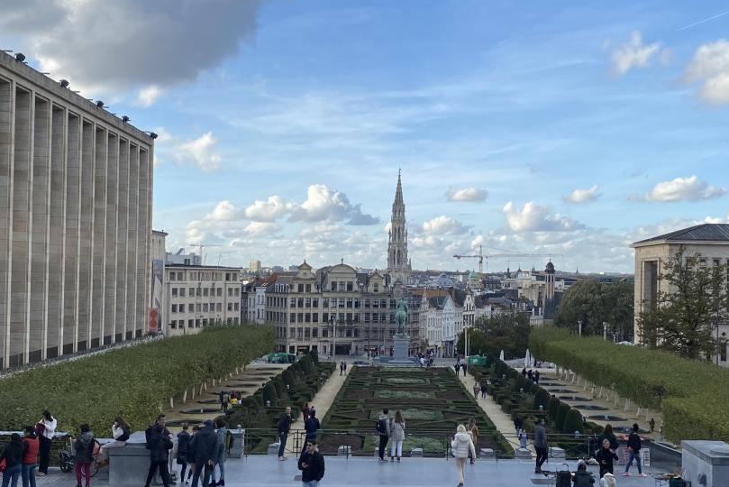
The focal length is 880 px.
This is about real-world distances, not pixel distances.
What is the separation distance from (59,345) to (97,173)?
16.6m

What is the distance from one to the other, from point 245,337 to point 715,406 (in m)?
49.6

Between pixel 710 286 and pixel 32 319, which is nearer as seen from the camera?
pixel 32 319

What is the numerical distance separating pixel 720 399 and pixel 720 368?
1804 cm

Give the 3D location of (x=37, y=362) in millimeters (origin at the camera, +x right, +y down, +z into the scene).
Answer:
(-19725, 7157, 53803)

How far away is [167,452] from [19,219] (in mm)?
36680

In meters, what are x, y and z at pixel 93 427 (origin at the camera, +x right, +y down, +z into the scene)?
(-8.16, 5.53, 26.77)

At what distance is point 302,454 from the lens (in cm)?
1626

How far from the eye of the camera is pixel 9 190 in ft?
158

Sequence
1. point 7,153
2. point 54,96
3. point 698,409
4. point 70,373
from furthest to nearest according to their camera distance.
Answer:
point 54,96 > point 7,153 > point 70,373 > point 698,409

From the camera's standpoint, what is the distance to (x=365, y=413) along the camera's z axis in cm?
5486

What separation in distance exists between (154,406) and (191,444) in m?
20.7

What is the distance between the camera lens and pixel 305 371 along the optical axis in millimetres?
77970

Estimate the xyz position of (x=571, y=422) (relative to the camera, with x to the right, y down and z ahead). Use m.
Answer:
(10.11, 8.72, 42.74)

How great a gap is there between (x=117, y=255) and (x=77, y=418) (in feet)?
163

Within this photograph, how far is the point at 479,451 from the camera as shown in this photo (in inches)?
1337

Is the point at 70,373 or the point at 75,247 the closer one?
the point at 70,373

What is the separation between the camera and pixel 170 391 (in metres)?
47.2

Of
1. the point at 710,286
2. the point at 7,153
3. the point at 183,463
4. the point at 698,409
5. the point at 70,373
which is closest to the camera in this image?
the point at 183,463

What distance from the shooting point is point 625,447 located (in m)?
36.5

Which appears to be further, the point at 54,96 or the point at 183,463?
the point at 54,96

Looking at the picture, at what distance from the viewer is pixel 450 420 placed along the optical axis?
5110 centimetres

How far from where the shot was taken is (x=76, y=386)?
34938mm
